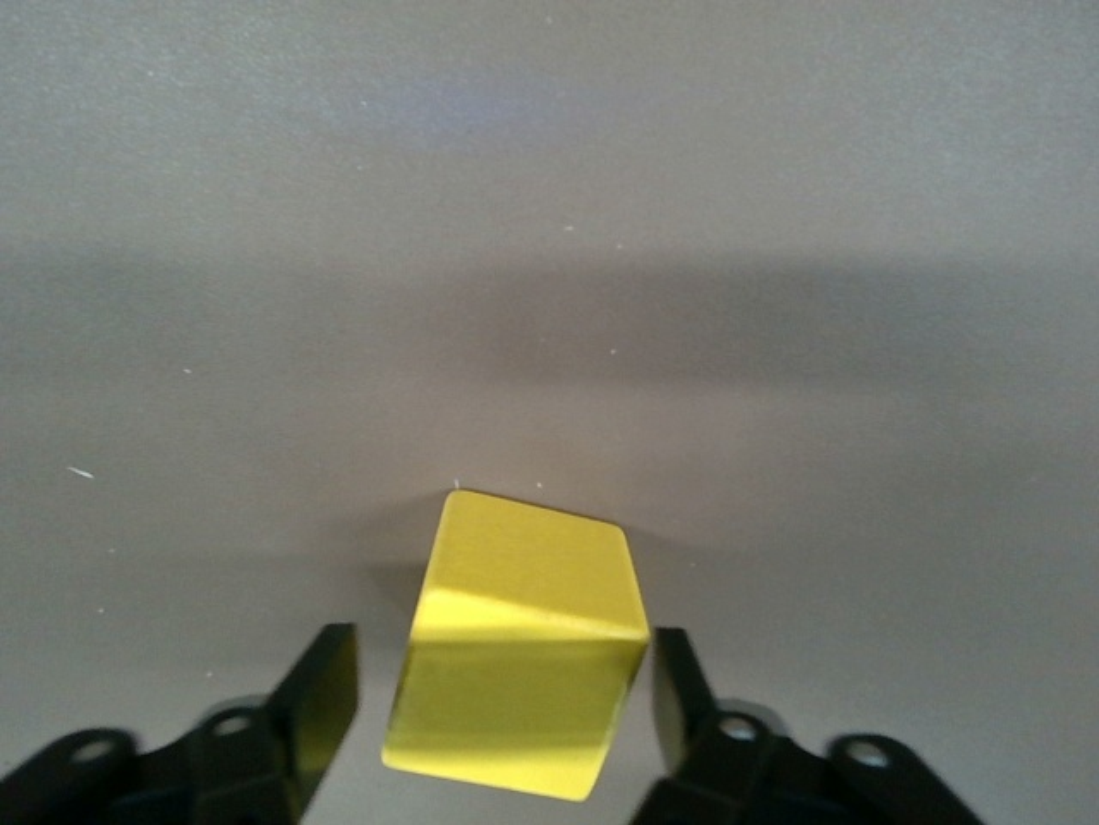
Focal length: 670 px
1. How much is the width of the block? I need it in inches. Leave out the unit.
2.0
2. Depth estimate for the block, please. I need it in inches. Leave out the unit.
5.6
